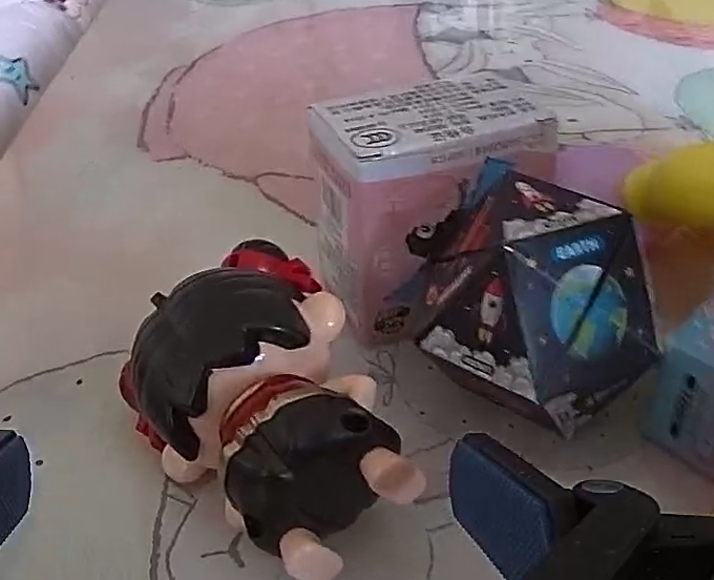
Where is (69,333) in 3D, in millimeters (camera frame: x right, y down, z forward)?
(-96, 15, 251)

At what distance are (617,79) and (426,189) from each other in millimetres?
247

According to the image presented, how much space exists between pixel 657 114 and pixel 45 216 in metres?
0.299

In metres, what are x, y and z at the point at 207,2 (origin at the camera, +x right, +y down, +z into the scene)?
(-0.113, -0.224, 0.571)

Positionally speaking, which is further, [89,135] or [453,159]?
[89,135]

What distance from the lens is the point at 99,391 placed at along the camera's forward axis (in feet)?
0.746

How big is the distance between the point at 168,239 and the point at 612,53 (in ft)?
0.983

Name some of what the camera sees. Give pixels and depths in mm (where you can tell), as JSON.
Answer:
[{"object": "table", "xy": [288, 32], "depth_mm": 494}, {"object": "upright pink carton", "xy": [423, 210], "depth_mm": 219}, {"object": "dark space-print folding toy", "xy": [541, 313], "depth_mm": 183}, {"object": "black-haired doll", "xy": [266, 399]}]

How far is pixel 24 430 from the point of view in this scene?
0.214m

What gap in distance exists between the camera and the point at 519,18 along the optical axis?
49.8 centimetres

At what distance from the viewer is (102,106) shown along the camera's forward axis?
41.3cm

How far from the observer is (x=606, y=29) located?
0.478 meters

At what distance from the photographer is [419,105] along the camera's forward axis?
0.228 metres

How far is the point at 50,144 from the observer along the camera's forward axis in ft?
1.231

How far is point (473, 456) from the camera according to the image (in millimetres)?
125

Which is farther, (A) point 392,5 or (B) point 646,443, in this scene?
(A) point 392,5

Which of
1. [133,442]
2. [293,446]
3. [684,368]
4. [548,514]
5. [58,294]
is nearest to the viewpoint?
[548,514]
